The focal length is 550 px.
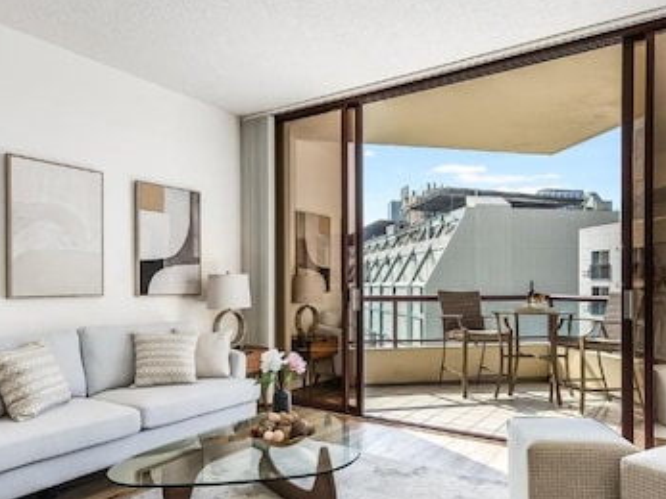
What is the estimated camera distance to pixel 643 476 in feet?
6.74

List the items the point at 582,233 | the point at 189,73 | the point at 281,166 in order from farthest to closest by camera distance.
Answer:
the point at 582,233 > the point at 281,166 > the point at 189,73

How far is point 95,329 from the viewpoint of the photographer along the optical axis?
3667mm

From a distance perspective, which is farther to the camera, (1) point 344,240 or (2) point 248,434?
(1) point 344,240

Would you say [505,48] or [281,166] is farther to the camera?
[281,166]

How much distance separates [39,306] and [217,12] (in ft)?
7.08

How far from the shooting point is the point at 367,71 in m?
4.19

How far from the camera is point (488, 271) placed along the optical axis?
6.97m

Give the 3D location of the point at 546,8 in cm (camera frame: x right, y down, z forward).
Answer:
(122, -137, 320)

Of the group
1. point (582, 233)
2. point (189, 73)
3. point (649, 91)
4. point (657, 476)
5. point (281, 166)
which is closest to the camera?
point (657, 476)

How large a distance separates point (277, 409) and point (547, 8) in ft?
9.26

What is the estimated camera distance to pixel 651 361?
330 centimetres

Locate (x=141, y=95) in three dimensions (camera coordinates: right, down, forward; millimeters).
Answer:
(-1471, -1183, 4388)

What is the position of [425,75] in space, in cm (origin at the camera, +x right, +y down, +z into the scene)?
(71, -132, 426)

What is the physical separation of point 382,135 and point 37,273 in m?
3.60

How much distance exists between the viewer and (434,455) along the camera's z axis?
3605mm

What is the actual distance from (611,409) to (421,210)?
3.18 meters

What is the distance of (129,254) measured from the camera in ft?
13.9

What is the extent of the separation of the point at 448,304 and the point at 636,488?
388 centimetres

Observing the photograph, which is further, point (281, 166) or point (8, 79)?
point (281, 166)

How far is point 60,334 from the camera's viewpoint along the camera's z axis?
11.4 ft

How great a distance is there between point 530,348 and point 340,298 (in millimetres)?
2497

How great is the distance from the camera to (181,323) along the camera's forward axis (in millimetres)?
4246
